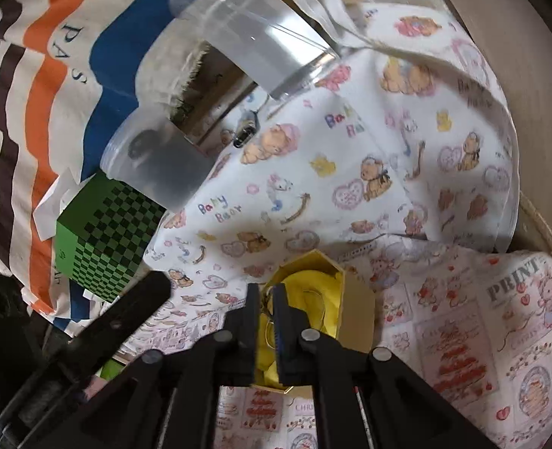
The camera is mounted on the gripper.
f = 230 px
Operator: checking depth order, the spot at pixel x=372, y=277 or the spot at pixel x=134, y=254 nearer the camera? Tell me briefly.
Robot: The spot at pixel x=372, y=277 is in front.
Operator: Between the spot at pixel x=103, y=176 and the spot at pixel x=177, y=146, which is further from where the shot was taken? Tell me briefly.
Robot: The spot at pixel x=103, y=176 is more distant.
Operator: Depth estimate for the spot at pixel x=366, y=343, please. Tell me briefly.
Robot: It's roughly 13.4 centimetres from the lens.
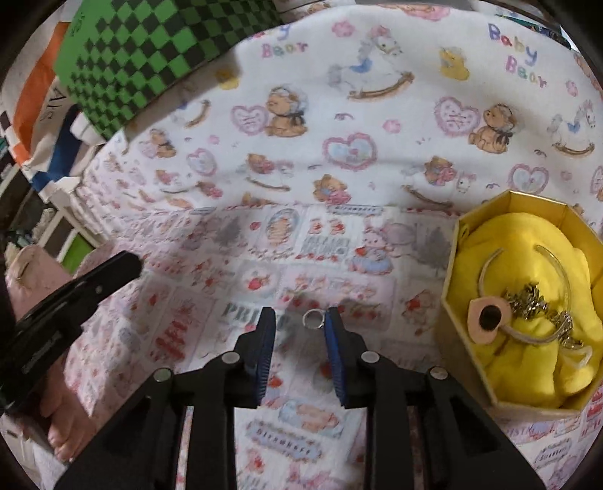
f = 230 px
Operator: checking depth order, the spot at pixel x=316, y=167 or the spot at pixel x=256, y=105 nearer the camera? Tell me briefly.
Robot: The spot at pixel x=256, y=105 is in front.
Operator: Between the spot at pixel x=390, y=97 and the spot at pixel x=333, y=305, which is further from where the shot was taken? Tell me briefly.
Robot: The spot at pixel x=333, y=305 is more distant.
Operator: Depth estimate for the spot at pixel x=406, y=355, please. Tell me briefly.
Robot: It's roughly 10.3 centimetres from the lens.
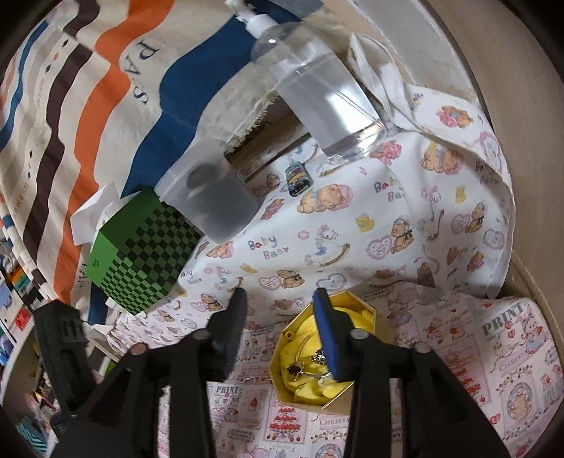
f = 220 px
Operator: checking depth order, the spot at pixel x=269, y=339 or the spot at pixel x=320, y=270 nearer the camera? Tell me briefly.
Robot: The spot at pixel x=320, y=270 is in front.
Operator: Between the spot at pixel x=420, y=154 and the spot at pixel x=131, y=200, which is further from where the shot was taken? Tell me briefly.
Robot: The spot at pixel x=131, y=200 is more distant.
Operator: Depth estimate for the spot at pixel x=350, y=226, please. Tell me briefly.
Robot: It's roughly 18.2 centimetres from the lens.
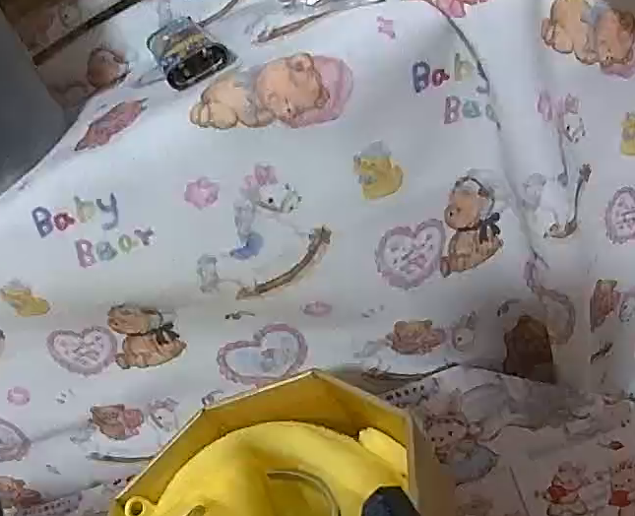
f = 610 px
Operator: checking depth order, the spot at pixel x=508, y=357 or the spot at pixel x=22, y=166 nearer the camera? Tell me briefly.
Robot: The spot at pixel x=22, y=166 is in front.
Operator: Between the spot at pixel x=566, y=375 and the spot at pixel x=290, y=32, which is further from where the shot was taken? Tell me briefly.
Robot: The spot at pixel x=566, y=375 is more distant.
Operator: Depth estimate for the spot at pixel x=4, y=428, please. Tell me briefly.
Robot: It's roughly 23.1 centimetres from the lens.
